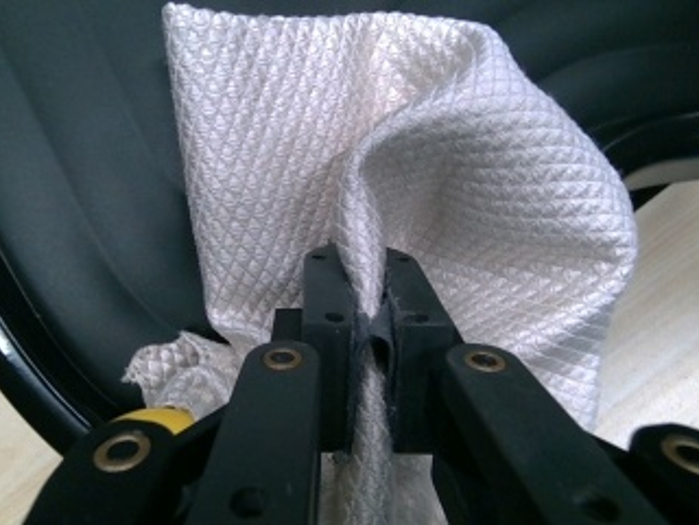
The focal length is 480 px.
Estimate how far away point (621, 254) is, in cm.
10.3
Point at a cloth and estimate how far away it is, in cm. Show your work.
Location: (400, 187)
Edges: (191, 211), (634, 228)
Size in the image = sqrt((634 - 191)^2 + (228 - 211)^2) = 443 px
Physical size: about 11.1 cm
Depth = focal length * physical size / size in the image = 480 * 11.1 / 443 = 12.0 cm
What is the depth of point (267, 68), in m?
0.125
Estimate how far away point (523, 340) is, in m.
0.119
